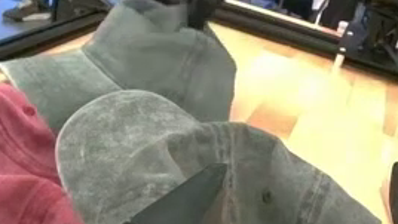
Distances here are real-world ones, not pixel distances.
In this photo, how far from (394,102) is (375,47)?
110mm

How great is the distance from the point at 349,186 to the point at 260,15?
0.44 m

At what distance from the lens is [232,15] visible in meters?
0.78

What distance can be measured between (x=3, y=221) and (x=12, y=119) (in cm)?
11.9

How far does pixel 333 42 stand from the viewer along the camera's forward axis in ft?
2.48

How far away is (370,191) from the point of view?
42.3cm

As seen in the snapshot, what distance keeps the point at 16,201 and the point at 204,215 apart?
0.22m

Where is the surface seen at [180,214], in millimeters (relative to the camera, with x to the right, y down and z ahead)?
(-3, 17, 82)

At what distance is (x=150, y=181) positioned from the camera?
261mm

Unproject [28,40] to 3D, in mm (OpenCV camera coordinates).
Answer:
(-189, -81, 565)

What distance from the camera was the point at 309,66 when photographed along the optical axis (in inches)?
27.46

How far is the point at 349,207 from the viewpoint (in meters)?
0.30

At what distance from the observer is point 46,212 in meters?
0.28

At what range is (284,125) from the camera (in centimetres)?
51.0

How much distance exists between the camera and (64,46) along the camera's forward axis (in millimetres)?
598

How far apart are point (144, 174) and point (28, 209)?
66mm

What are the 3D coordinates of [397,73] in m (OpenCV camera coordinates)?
(0.304, -0.059, 0.705)
